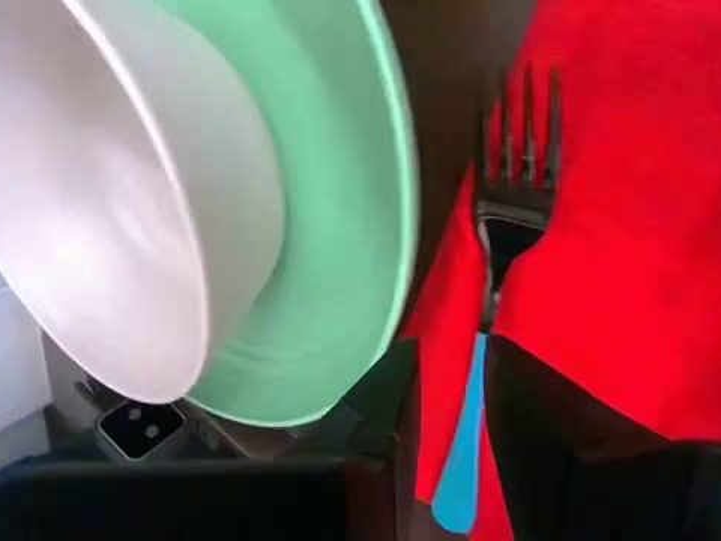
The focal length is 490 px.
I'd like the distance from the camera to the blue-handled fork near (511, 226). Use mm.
Around 157 mm

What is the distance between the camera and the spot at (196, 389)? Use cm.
Around 27.4 cm

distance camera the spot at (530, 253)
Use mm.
Around 158 mm

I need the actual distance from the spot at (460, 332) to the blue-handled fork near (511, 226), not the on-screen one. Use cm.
Around 5.0 cm

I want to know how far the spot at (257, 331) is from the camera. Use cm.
Around 26.4 cm

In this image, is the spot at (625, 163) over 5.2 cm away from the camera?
Yes

